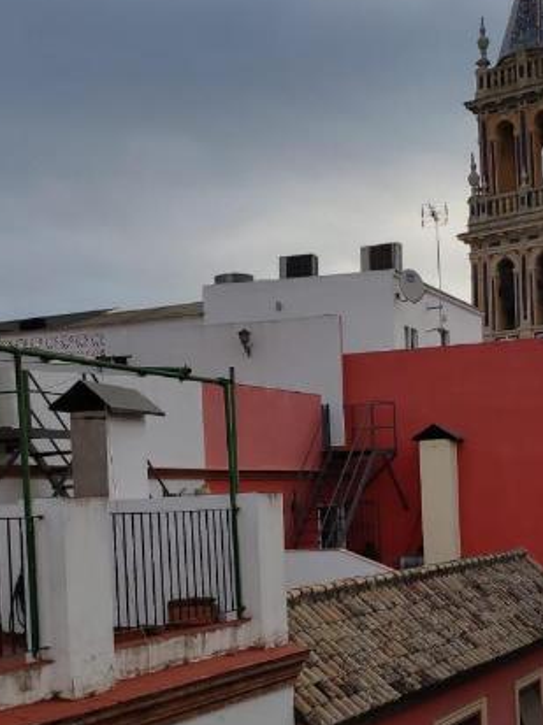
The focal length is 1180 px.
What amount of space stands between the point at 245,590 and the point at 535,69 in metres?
49.2

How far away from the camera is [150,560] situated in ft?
34.2

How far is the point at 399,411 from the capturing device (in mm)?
21318

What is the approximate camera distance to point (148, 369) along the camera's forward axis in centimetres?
896

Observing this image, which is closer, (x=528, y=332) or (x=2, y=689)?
(x=2, y=689)

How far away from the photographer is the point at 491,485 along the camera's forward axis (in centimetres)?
2007

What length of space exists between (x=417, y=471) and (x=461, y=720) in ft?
25.0

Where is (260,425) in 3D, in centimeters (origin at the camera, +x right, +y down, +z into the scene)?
(-18, 108, 2003)

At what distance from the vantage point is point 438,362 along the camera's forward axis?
20.9m

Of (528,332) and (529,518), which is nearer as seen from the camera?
(529,518)

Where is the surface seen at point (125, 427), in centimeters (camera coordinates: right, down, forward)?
(-187, 84, 1517)

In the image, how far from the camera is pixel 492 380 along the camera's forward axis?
66.3ft

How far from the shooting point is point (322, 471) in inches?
840

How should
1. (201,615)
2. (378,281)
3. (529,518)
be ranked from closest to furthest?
(201,615) < (529,518) < (378,281)

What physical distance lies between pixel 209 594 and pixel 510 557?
30.0 feet

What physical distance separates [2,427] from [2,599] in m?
4.43

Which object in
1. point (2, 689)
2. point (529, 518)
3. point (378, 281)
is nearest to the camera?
point (2, 689)

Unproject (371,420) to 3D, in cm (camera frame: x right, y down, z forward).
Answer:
(185, 107, 2169)

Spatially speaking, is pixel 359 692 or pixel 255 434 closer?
pixel 359 692

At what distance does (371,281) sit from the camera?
3006 centimetres

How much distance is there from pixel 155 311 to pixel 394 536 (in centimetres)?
1554

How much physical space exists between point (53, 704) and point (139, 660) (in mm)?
1100

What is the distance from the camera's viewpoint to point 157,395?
1824 centimetres
